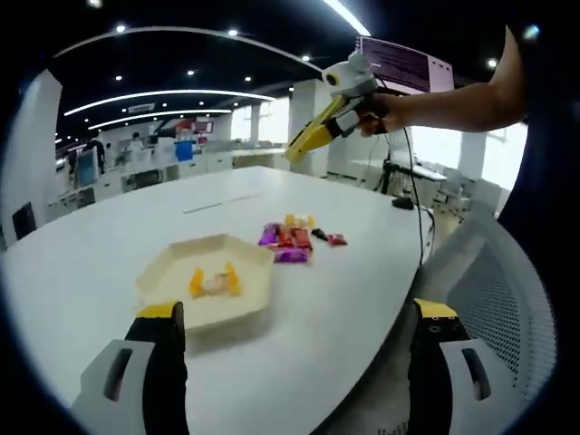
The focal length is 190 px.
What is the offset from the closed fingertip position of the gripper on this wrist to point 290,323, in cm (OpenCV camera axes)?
(-0.5, 7.5, 8.8)

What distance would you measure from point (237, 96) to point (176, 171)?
444.6cm

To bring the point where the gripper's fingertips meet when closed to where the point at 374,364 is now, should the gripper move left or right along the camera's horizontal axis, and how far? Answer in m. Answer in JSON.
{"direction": "right", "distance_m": 0.089}

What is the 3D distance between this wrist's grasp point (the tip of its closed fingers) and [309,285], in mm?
164

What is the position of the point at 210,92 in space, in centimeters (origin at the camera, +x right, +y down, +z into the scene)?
(-239.2, -358.2, 407.3)

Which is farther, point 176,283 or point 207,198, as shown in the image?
point 207,198

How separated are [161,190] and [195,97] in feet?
19.229

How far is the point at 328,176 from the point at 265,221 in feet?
15.378

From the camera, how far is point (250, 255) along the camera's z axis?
0.313 meters

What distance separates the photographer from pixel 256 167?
132.9 cm

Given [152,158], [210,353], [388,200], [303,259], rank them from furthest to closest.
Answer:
[152,158]
[388,200]
[303,259]
[210,353]

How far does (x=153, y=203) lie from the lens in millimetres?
588

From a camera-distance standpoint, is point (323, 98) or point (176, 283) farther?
point (323, 98)

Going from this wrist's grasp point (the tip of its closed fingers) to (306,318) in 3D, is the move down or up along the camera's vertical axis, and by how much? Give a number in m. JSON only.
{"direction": "down", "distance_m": 0.072}

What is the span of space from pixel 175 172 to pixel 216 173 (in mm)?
1513

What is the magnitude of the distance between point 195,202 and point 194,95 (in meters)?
5.982

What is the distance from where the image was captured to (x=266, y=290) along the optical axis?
224 millimetres

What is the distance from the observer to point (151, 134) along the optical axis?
4.278 m

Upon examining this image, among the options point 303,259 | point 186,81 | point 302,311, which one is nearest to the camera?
point 302,311

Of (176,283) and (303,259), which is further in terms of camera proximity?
(303,259)

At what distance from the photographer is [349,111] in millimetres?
235

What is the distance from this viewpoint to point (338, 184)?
94.0 cm

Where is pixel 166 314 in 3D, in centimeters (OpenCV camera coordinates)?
(-7.0, 5.1, 7.6)

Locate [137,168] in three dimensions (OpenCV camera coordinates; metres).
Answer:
(-1.901, -0.633, 1.632)

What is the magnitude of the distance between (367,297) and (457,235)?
0.209 meters

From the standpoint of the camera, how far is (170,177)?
2263 mm

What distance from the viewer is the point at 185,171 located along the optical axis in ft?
6.792
